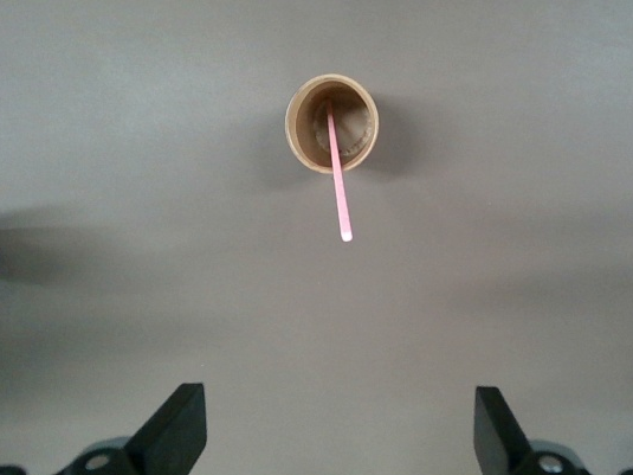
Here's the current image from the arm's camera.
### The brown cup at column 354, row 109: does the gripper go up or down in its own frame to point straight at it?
Up

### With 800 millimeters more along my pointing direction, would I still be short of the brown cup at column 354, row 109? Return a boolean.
False

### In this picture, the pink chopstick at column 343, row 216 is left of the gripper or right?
Left

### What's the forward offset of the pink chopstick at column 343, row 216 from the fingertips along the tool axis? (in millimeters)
Around 189 millimeters

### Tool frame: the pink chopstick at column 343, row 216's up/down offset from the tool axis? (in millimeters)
48 millimeters up

